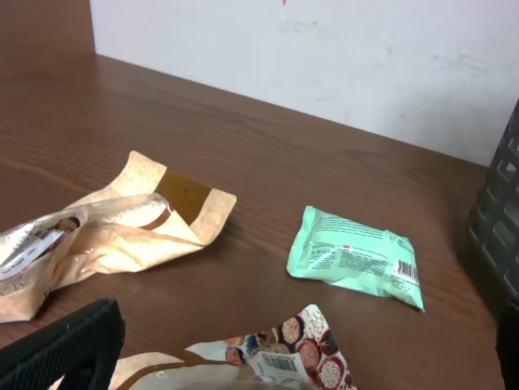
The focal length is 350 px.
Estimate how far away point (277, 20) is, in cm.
56.0
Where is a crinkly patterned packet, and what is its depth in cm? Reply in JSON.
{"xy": [278, 355], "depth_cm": 24.5}
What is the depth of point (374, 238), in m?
0.309
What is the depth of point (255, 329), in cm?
26.9
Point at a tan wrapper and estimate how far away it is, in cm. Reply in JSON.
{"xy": [103, 244], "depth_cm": 27.1}
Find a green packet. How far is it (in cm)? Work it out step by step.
Position in the image: (357, 258)
Edges: (294, 239), (416, 272)
Span in pixels = √((416 − 294)² + (272 − 239)²) = 126 px
Actual span ≈ 11.0 cm
Depth = focal length × actual span ÷ span in pixels = 350 × 11.0 ÷ 126 = 30.6 cm
